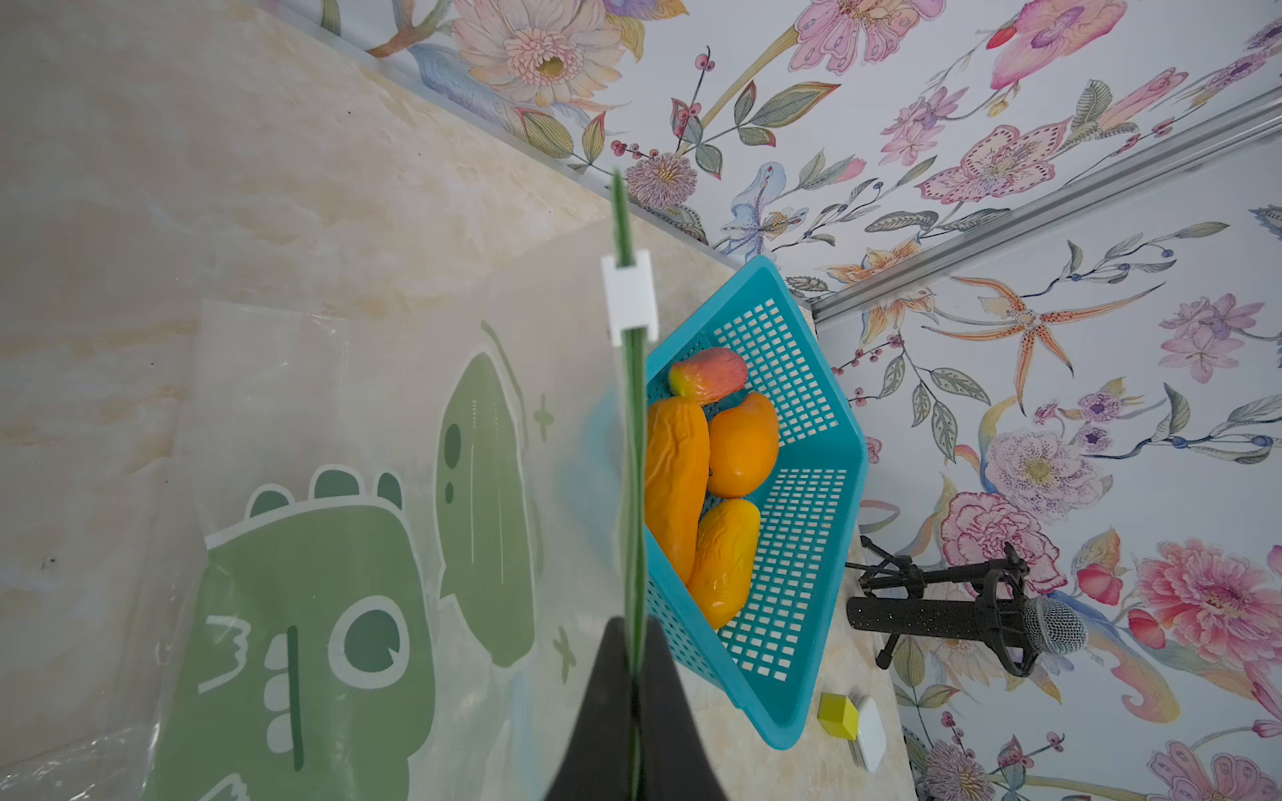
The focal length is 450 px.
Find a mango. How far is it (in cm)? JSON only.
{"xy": [710, 376], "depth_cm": 45.8}
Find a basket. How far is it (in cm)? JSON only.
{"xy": [758, 657], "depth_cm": 37.4}
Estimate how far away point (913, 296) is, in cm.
76.9
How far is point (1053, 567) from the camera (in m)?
0.595
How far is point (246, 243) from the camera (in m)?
0.262
